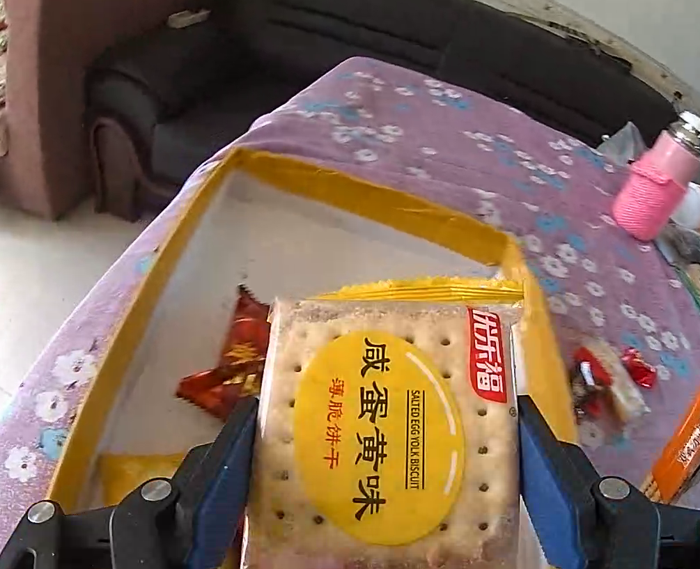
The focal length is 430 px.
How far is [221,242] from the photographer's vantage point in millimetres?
266

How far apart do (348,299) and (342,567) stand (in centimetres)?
7.3

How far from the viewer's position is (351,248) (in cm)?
30.0

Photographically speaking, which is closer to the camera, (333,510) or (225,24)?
(333,510)

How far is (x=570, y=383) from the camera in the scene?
10.28 inches

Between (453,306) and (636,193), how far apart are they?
1.615 feet

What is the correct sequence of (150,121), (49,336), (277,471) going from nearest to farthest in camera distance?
(277,471)
(49,336)
(150,121)

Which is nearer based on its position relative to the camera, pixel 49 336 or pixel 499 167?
pixel 499 167

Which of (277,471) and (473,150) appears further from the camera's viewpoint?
(473,150)

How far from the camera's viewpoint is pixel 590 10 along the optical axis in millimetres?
1228

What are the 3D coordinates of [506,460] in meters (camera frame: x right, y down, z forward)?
(0.038, 0.043, 0.093)

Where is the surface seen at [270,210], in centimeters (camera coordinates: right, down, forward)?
(-5.7, -5.2, 29.9)

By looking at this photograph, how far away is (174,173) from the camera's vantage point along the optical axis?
1.133m

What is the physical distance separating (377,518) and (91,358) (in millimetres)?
178

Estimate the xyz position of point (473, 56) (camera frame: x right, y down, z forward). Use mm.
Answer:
(408, -787, 1282)

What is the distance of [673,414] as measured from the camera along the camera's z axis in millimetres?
281

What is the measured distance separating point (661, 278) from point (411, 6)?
127.5 centimetres

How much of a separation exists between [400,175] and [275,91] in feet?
3.685

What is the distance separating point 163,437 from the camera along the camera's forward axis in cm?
17.7

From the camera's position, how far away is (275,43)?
1.310 meters

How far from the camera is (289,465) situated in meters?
0.096

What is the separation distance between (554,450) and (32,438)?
21.6 centimetres

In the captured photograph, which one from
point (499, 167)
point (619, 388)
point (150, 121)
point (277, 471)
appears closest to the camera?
point (277, 471)
